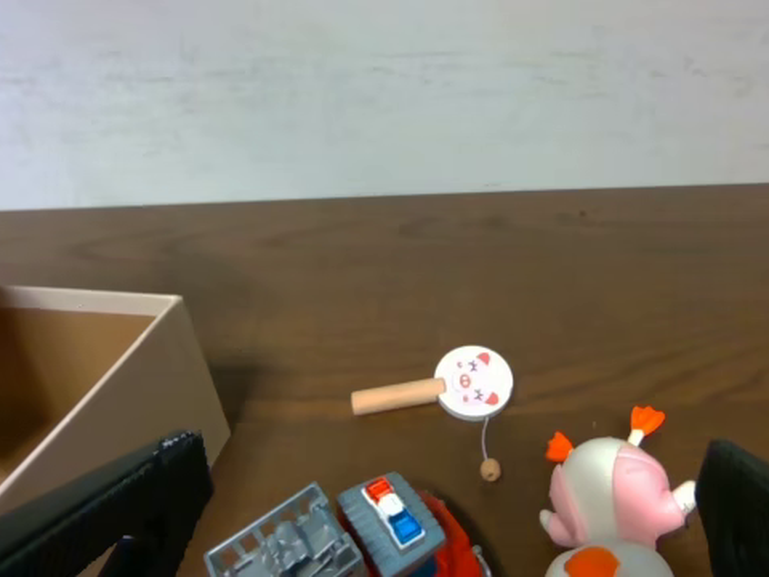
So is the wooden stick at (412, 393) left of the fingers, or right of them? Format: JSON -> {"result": "left"}
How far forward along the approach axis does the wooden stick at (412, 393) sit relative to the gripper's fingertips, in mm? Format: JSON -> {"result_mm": 196}
